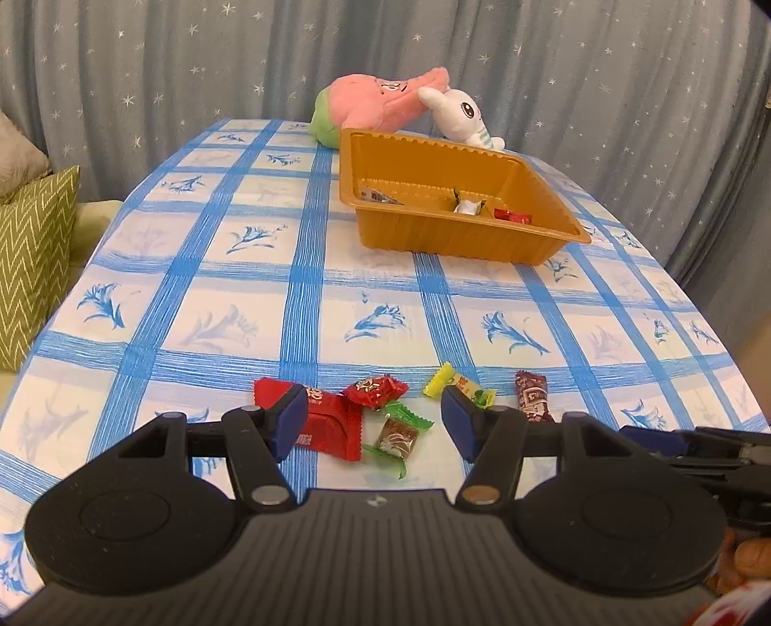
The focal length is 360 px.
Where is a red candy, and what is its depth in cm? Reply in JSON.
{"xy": [376, 390], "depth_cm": 20.9}
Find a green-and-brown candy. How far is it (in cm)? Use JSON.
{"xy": [398, 436], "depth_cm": 19.4}
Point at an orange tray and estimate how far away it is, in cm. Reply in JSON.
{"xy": [463, 241], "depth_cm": 34.7}
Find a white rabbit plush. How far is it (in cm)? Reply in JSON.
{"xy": [463, 116], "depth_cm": 50.0}
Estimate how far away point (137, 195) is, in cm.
36.6
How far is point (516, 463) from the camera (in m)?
0.07
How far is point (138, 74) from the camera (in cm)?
55.7
